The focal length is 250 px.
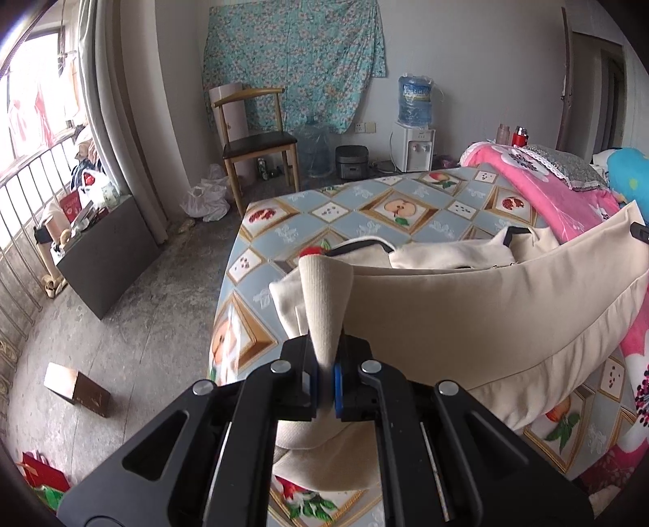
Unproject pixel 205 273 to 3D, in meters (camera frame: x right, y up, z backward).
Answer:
(-0.573, -0.072, -1.092)

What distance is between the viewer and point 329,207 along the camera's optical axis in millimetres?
522

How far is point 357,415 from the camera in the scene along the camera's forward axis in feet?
0.21

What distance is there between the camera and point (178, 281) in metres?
1.06

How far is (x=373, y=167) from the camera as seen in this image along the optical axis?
1865 mm

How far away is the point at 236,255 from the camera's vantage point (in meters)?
0.45

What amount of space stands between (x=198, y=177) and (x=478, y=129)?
7.688 feet

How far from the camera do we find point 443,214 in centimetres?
47.3

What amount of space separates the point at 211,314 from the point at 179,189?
37.75 inches

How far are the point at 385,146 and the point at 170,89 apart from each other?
166.0 centimetres

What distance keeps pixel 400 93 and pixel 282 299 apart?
1813 millimetres

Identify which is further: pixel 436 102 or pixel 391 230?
pixel 436 102

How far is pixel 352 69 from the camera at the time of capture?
1.44m

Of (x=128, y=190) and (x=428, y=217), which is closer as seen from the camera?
(x=428, y=217)

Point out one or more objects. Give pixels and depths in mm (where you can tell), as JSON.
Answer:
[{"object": "wooden chair", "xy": [255, 142], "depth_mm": 1249}, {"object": "fruit-print sheet", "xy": [405, 211], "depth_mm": 491}, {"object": "large cream garment", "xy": [466, 324], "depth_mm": 141}, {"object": "dispenser", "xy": [413, 150], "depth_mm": 1697}, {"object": "small box", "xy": [77, 389]}]

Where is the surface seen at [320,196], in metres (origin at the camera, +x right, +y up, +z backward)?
(-0.012, 0.143, -0.563)

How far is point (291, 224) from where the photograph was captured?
48.1cm
